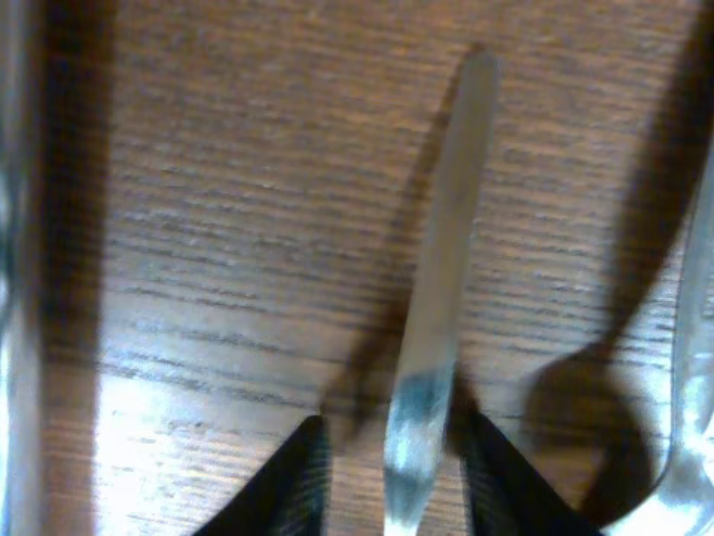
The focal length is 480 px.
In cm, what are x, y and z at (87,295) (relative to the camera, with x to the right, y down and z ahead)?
(-5.1, 0.5, 9.6)

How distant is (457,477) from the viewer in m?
0.099

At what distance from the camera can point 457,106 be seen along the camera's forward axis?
76 mm

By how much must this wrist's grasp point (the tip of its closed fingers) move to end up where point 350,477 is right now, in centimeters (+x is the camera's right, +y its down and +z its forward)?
(-0.9, 1.0, 0.8)

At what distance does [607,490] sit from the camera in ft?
0.313

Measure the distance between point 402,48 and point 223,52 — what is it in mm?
28

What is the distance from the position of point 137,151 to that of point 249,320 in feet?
0.116

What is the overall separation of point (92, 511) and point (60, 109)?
88 millimetres

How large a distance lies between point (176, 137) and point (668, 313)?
91 millimetres

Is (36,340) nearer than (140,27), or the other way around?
(140,27)

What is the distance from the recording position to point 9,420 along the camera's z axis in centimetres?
10.6

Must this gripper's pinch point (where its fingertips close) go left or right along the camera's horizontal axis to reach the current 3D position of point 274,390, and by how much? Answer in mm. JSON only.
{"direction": "left", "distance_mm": 24}

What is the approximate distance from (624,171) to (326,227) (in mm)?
51

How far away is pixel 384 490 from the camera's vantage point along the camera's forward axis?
10.3 cm

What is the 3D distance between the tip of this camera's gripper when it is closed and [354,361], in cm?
1.8

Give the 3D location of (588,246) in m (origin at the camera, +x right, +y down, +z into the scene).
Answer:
(0.040, -0.004, 0.080)

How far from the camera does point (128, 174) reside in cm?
8.7

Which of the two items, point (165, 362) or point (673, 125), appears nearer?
point (673, 125)

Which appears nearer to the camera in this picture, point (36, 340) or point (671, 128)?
point (671, 128)

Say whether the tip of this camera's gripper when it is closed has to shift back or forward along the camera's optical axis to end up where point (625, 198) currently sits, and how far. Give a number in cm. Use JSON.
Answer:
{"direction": "back", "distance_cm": 1.8}

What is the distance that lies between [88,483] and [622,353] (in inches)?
4.58

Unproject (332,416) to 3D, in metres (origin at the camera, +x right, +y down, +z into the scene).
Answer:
(-0.005, 0.030, 0.098)

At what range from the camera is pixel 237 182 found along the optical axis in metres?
0.085

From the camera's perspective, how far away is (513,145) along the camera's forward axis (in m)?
0.077

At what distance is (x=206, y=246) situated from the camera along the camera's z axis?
0.090 meters
